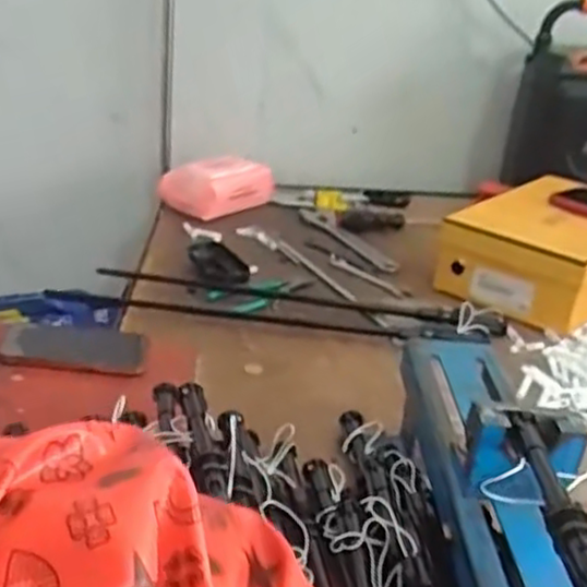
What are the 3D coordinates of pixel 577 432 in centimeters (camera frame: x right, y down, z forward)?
(18.2, 9.1, 52.0)

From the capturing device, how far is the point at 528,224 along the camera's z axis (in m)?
1.039

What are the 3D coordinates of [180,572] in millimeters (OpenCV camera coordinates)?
(-32, 79, 215)

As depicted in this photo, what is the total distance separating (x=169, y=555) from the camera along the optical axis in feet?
0.716

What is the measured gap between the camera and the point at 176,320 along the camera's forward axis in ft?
3.054

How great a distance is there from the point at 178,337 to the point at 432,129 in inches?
29.46

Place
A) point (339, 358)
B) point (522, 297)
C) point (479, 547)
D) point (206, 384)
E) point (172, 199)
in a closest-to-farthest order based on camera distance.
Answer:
point (479, 547)
point (206, 384)
point (339, 358)
point (522, 297)
point (172, 199)

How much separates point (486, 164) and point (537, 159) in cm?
13.5

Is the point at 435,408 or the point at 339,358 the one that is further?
the point at 339,358

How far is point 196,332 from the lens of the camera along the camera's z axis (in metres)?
0.904

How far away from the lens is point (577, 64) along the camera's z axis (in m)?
1.260

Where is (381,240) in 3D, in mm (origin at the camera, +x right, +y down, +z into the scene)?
(132, -79, 1223)

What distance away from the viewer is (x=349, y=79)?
4.600 feet

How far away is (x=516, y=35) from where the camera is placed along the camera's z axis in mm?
1385

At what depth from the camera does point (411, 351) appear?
733mm

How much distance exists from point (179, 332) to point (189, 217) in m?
0.401

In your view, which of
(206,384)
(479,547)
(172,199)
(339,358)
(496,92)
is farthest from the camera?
(496,92)

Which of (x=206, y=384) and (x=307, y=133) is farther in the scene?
(x=307, y=133)

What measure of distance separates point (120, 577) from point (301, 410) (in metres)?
0.605

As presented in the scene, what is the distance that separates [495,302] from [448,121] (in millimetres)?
509

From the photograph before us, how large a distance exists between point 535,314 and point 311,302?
27.5 cm

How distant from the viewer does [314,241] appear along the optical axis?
1.197m
